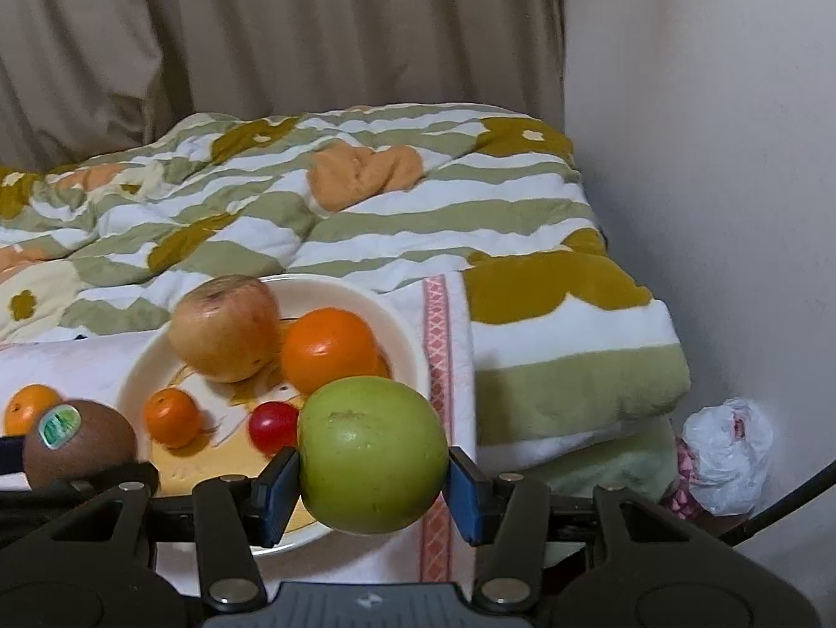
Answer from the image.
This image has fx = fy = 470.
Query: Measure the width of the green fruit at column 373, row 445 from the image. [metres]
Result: Roughly 0.040 m
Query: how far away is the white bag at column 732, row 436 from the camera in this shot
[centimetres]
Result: Roughly 46.3 cm
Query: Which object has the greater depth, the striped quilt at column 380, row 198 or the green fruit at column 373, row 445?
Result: The striped quilt
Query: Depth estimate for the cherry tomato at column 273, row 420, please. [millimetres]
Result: Roughly 247 mm
